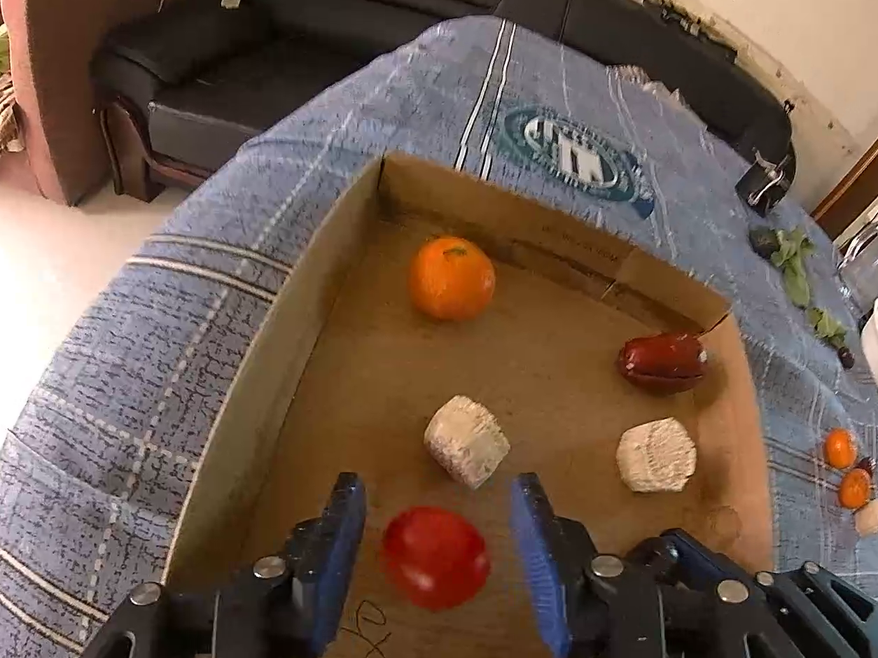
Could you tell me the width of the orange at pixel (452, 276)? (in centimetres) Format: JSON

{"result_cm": 3.4}

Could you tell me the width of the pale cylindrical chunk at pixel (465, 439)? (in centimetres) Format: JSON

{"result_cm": 2.6}

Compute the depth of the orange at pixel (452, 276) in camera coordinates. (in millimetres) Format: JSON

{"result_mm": 159}

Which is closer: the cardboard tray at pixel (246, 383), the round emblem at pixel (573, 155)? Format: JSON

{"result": "cardboard tray"}

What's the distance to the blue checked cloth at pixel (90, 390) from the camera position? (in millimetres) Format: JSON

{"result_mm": 116}

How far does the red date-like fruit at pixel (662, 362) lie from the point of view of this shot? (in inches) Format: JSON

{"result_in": 7.1}

